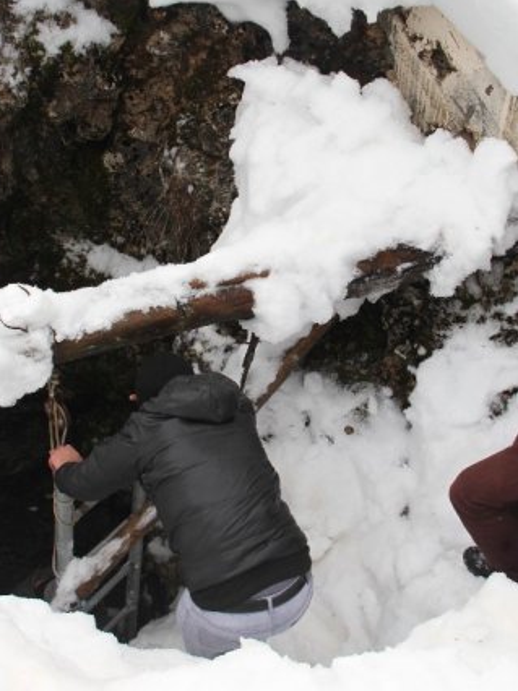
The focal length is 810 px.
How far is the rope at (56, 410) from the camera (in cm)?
361.4
